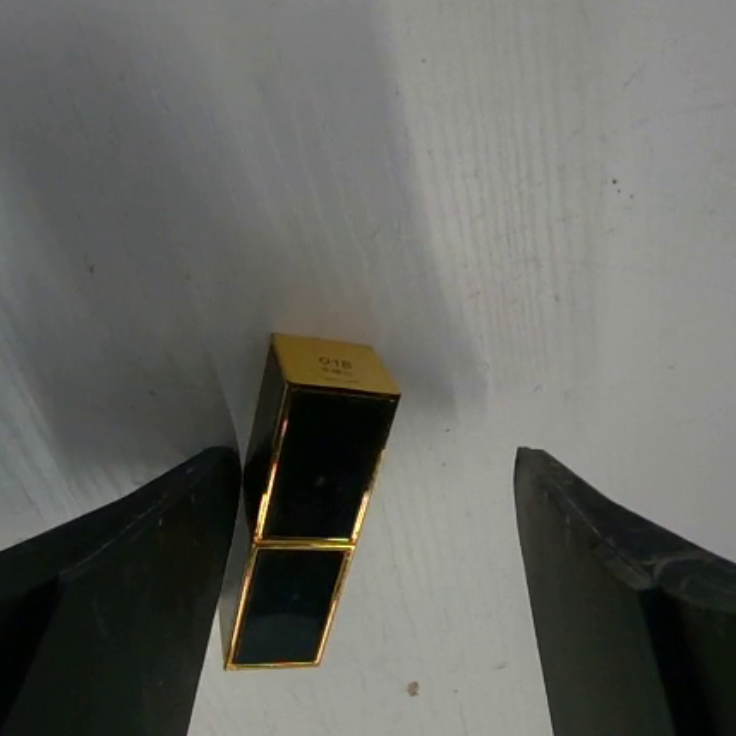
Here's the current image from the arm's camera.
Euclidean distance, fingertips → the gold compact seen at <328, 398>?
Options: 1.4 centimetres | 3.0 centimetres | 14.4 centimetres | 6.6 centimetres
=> 3.0 centimetres
